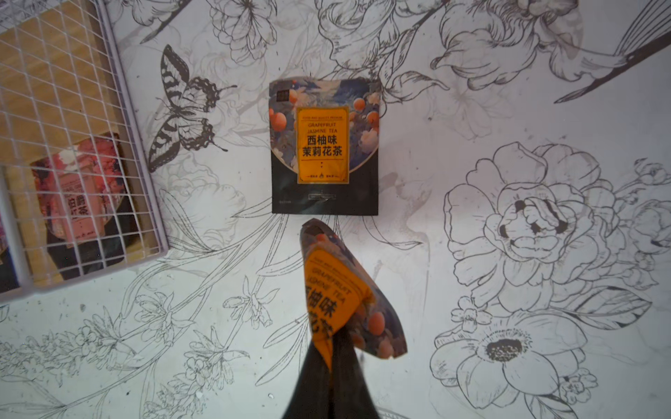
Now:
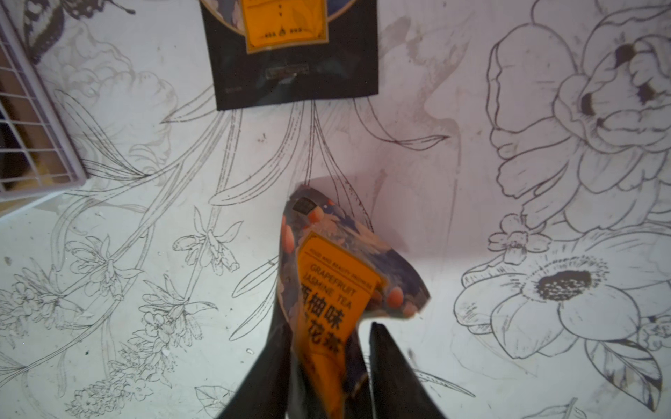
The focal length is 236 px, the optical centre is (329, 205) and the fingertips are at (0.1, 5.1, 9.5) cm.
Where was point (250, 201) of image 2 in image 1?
[287, 274]
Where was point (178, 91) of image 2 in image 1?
[247, 198]
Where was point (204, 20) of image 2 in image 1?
[272, 161]
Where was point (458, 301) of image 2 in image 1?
[432, 358]
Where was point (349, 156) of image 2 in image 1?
[358, 249]
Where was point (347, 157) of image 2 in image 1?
[356, 249]
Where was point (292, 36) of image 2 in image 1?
[327, 178]
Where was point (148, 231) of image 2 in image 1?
[206, 291]
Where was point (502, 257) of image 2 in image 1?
[461, 326]
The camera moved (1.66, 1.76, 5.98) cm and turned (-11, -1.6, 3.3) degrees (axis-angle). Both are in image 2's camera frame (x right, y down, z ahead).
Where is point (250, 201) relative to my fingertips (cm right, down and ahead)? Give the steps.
In image 1: (287, 274)
Lens distortion: small
With the camera's turn undone = (287, 274) rotated by (11, 1.6, -3.3) degrees = (298, 229)
Disparity in x = 298 - 250 = 48 px
Pixels from centre = 298 - 329 = -31 px
Depth = (focal length * move right - pixels from centre * move ahead) / disparity = (236 * 1.66 - (-31) * 5.98) / 48 = (391.76 - (-185.38)) / 48 = 577.14 / 48 = 12.0 cm
Right of the camera = (x - centre x) * depth / focal length = (250 - 329) * 12.0 / 236 = -4.0 cm
Down from the camera = (y - centre y) * depth / focal length = (201 - 205) * 12.0 / 236 = -0.2 cm
Offset = (right, down, depth) - fingertips = (-4.0, -0.2, 12.0) - (0.1, 5.1, 9.5) = (-4.1, -5.3, 2.5) cm
If I closed now, would that point be between the fingertips? no
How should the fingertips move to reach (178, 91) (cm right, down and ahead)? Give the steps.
In image 1: (247, 198)
Lens distortion: small
With the camera's turn undone = (247, 198) rotated by (11, 1.6, -3.3) degrees = (251, 157)
Disparity in x = 251 - 178 = 73 px
Pixels from centre = 251 - 329 = -78 px
Depth = (focal length * move right - pixels from centre * move ahead) / disparity = (236 * 1.66 - (-78) * 5.98) / 73 = (391.76 - (-466.44)) / 73 = 858.2 / 73 = 11.8 cm
Right of the camera ~ -7.6 cm
Down from the camera ~ -5.3 cm
Offset = (right, down, depth) - fingertips = (-7.6, -5.3, 11.8) - (0.1, 5.1, 9.5) = (-7.7, -10.4, 2.3) cm
If I closed now, would that point be between the fingertips? no
